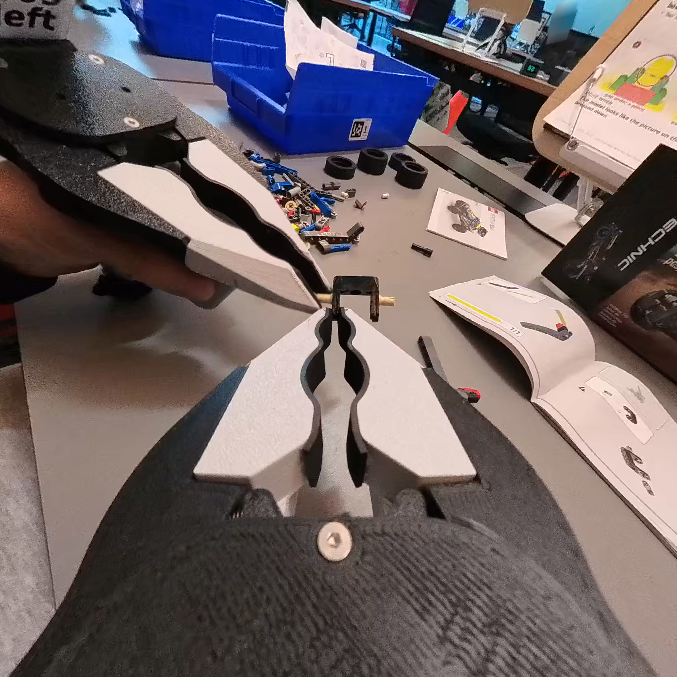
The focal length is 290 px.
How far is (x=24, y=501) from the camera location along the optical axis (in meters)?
0.174

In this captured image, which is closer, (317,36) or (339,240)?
(339,240)

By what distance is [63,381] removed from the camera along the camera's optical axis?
162 mm

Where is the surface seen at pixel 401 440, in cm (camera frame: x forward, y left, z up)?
(7.1, -1.5, -2.5)

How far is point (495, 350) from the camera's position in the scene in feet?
0.840

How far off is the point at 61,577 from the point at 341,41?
0.748 metres

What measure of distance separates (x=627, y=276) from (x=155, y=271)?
0.394m

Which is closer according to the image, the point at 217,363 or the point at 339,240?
the point at 217,363

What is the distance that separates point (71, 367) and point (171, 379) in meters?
0.055

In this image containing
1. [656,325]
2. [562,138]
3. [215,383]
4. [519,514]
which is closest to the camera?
[519,514]

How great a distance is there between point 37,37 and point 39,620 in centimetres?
27.4

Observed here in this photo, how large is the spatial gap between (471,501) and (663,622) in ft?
0.670

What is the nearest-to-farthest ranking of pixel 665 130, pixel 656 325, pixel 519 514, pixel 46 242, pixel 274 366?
1. pixel 519 514
2. pixel 274 366
3. pixel 46 242
4. pixel 656 325
5. pixel 665 130

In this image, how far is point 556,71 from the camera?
51.85 inches

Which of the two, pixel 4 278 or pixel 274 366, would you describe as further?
pixel 4 278

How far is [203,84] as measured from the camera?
0.531 m

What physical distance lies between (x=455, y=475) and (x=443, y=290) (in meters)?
0.256

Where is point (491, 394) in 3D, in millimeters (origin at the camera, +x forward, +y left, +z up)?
(225, -117, -43)

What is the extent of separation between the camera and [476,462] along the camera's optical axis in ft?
0.219

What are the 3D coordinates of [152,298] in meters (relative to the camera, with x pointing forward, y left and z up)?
(0.211, 0.135, 0.029)

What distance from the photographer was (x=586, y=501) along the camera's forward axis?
0.613 ft

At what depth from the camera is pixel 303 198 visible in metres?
0.331

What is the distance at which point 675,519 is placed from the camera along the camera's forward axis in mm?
189
